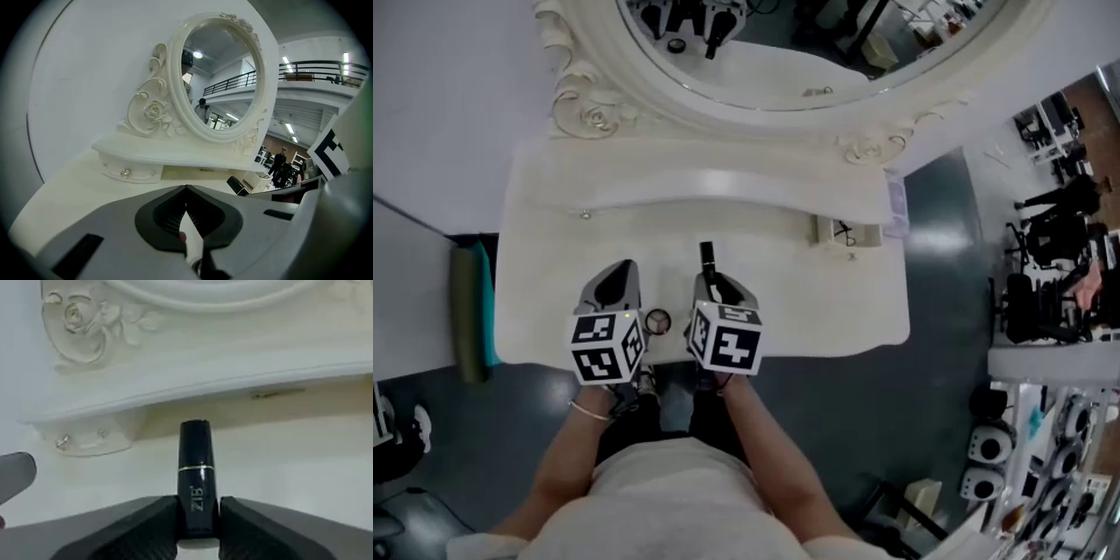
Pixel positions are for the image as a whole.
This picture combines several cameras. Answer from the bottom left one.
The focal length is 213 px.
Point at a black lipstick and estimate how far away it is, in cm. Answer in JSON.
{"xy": [197, 465], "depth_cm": 12.1}
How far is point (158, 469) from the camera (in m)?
0.258
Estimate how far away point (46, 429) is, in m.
0.285
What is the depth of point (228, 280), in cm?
25.9
